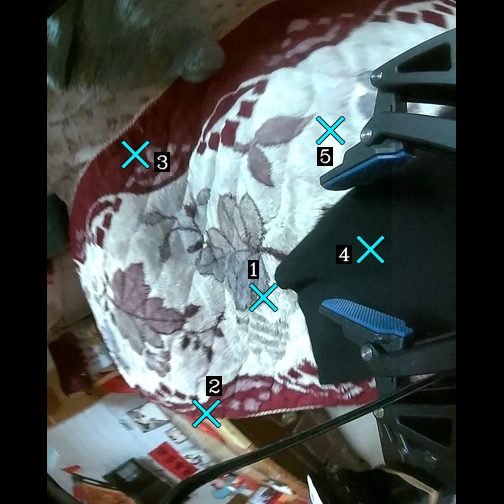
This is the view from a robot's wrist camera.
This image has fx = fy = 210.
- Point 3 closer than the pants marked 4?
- No
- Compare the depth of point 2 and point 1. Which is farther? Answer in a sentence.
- Point 2 is deeper.
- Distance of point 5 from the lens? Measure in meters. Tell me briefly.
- Somewhere near 0.132 metres.
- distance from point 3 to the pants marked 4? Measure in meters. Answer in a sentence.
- I'd say 0.326 metres.
